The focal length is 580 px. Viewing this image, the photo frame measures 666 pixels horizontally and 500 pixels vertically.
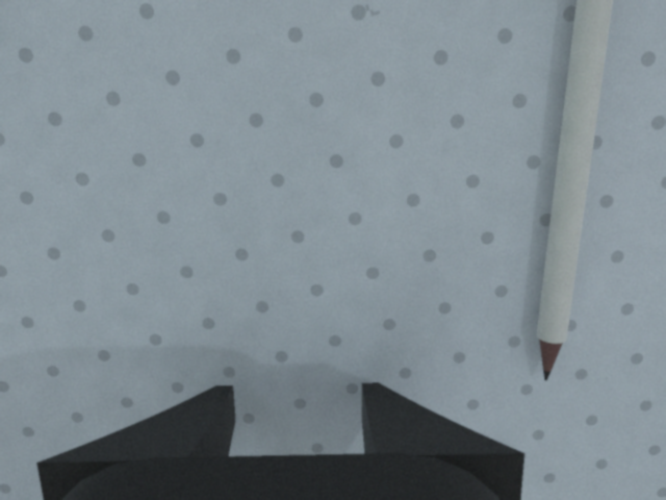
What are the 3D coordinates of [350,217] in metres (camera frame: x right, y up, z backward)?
(0.005, 0.009, -0.153)

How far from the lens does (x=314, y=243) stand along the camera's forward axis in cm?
15.5

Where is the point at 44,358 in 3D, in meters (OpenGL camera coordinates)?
(-0.083, -0.031, -0.165)

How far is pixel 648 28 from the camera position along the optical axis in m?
0.14

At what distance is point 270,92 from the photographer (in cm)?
14.4

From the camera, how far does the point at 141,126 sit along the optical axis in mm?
146

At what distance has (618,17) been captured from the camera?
138 mm

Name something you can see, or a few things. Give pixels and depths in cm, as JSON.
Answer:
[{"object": "pen", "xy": [572, 174], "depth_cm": 14.2}]

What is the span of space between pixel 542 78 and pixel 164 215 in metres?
0.10

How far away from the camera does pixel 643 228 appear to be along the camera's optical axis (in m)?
0.15

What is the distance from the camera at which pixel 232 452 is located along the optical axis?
0.17 metres

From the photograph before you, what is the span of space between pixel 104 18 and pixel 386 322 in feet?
0.35

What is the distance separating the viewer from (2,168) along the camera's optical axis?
0.15m
